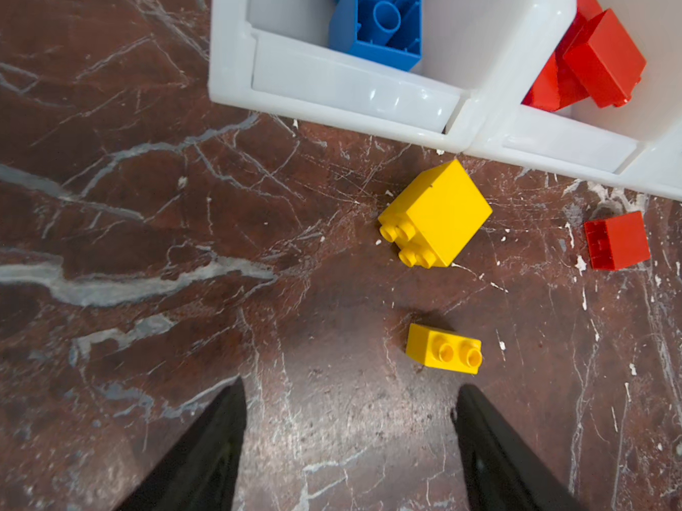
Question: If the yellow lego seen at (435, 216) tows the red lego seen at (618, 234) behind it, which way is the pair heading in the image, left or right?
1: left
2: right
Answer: 1

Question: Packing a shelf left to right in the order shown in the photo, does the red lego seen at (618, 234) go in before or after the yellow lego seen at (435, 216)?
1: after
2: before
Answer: 1

